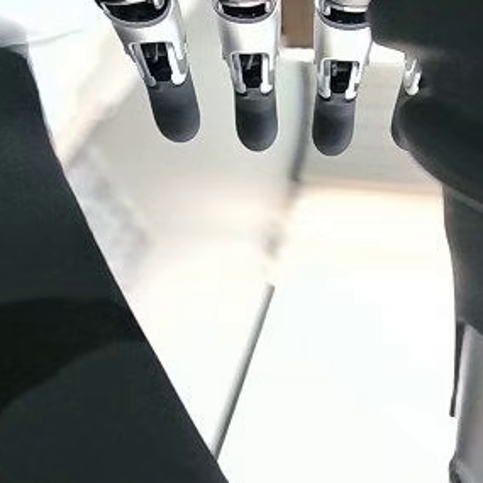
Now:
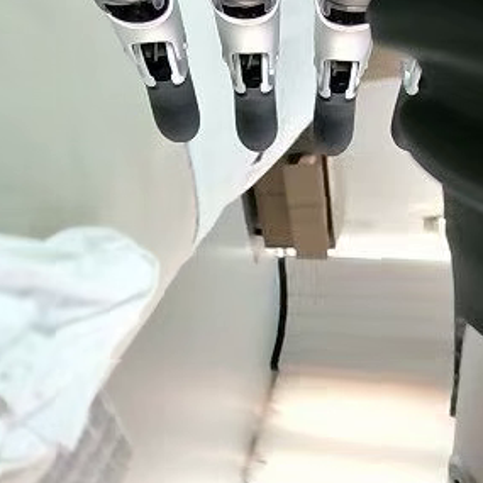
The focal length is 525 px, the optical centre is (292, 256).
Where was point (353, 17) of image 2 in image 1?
on the gripper
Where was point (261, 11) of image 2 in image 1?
on the gripper
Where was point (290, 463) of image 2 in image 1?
[305, 261]
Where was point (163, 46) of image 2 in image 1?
on the gripper
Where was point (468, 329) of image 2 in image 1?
on the gripper
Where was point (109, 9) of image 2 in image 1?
on the gripper
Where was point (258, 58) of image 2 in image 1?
on the gripper
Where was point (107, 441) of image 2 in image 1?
[122, 230]
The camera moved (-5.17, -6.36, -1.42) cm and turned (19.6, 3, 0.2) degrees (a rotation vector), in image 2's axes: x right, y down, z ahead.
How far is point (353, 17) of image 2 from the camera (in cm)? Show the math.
Match in image 1: it moves with the camera, so can't triangulate
Depth ≈ 13.6 cm
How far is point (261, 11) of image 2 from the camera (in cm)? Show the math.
Match in image 1: it moves with the camera, so can't triangulate
Depth ≈ 13.3 cm
